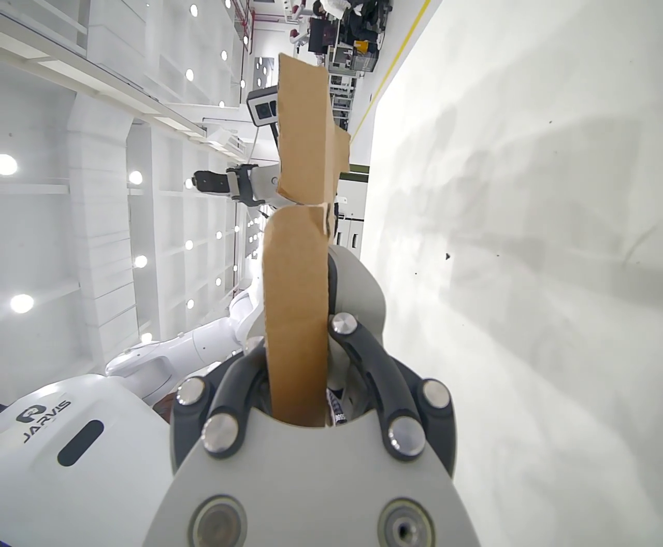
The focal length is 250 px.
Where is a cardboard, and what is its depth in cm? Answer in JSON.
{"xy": [314, 148], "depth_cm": 9.1}
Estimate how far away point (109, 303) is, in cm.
393.2
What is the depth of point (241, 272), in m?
7.22
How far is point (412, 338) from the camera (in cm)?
34.9
